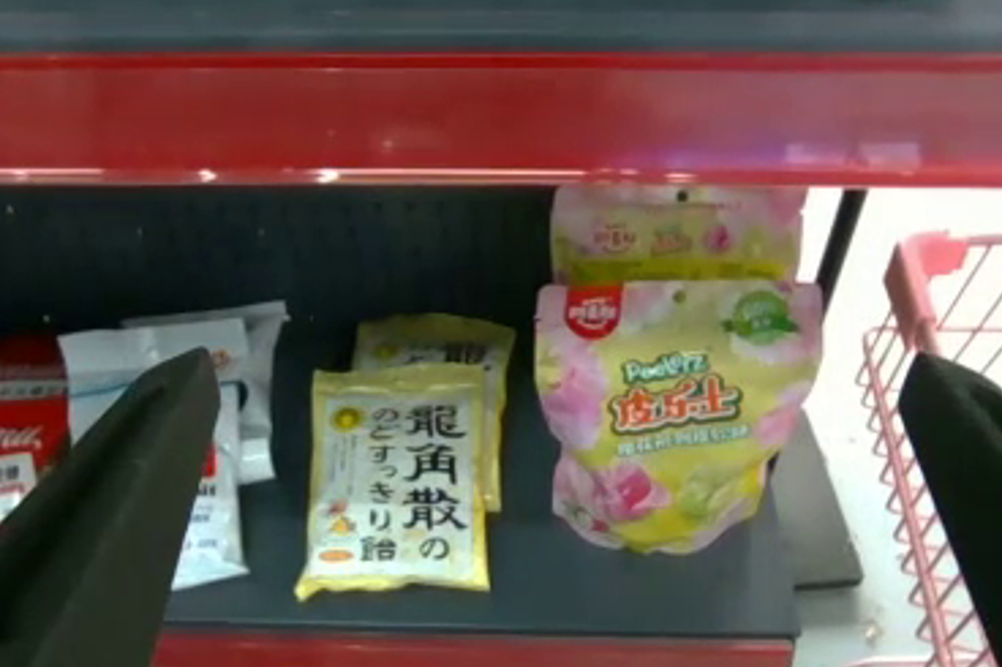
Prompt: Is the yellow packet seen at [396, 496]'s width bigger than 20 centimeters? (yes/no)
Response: No.

